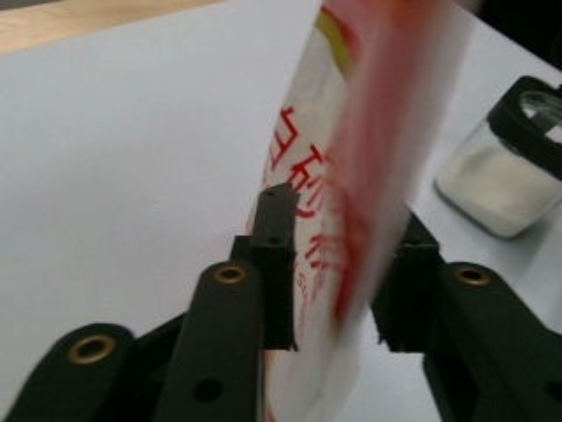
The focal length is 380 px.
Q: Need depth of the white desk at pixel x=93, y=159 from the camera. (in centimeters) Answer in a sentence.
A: Seen from the camera, the white desk at pixel x=93, y=159 lies at a depth of 23.4 centimeters.
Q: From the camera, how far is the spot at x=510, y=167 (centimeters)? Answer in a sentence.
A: In this image, the depth of the spot at x=510, y=167 is roughly 23.9 centimeters.
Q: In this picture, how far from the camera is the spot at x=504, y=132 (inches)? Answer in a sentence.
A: The camera is separated from the spot at x=504, y=132 by 9.1 inches.
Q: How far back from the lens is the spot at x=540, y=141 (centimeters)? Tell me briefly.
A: The spot at x=540, y=141 is at a depth of 22.0 centimeters.
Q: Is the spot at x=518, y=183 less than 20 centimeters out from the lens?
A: No
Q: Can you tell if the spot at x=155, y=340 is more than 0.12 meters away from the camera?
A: No
